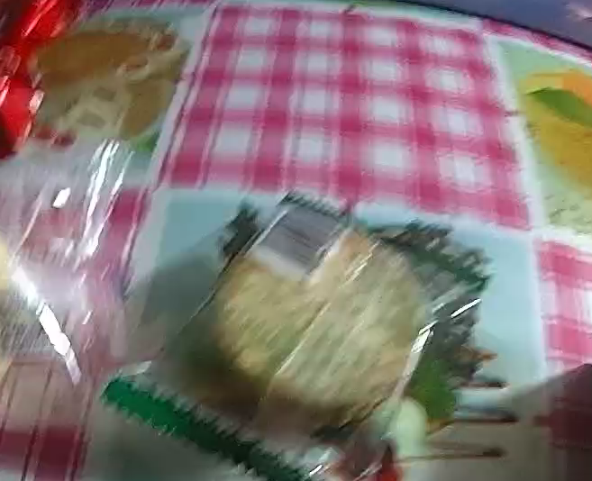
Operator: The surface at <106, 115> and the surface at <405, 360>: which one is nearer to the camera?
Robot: The surface at <405, 360>
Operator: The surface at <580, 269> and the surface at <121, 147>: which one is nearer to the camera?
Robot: The surface at <580, 269>
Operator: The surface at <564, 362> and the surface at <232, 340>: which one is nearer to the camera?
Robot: The surface at <232, 340>
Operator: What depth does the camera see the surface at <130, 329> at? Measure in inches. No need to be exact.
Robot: 6 inches
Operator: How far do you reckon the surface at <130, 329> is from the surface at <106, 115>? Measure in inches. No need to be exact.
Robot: 4 inches
